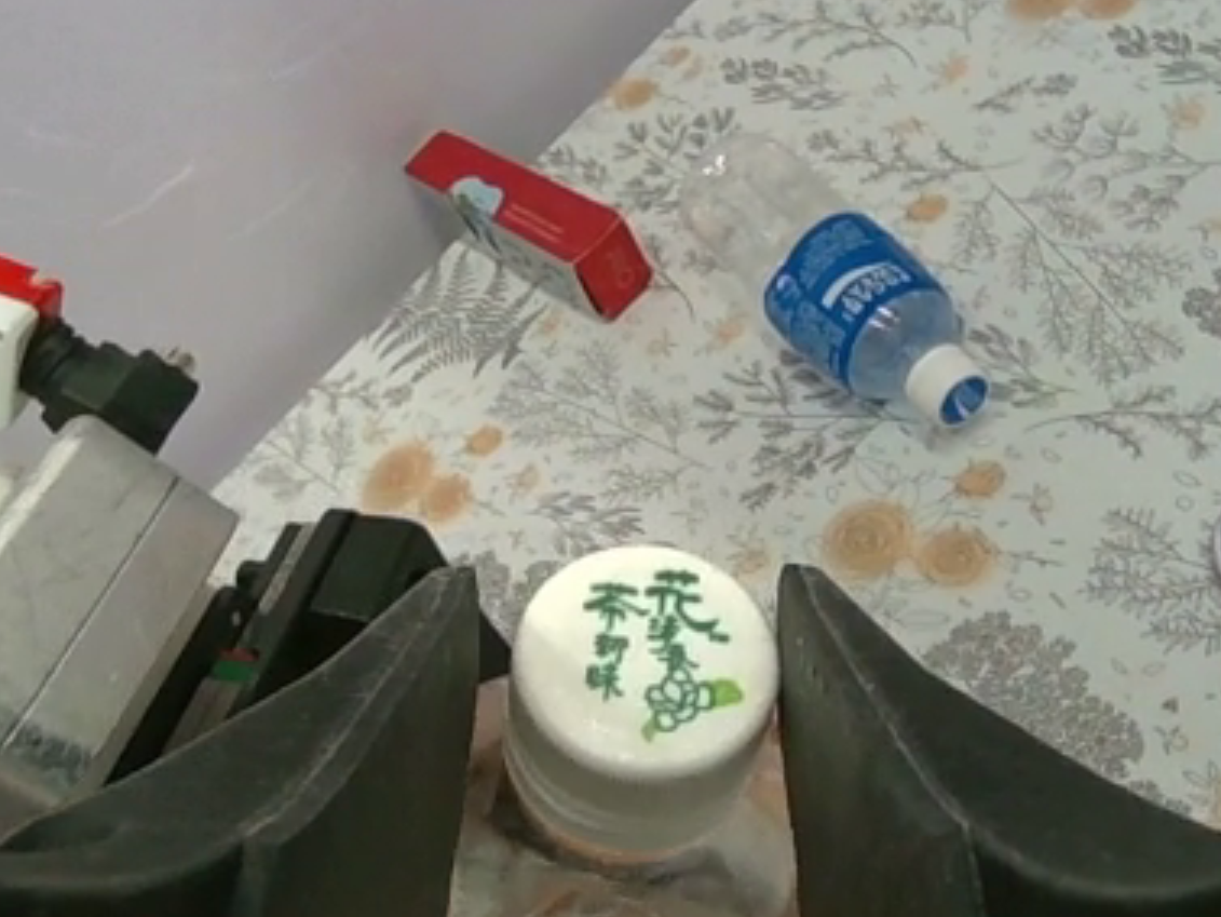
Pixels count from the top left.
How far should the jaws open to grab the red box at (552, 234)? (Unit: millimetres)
roughly 55 millimetres

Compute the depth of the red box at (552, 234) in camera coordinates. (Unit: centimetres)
roughly 69.9 centimetres

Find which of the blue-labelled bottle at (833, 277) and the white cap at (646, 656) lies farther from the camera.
the blue-labelled bottle

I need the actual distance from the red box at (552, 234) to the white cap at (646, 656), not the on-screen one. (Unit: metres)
roughly 0.579 metres

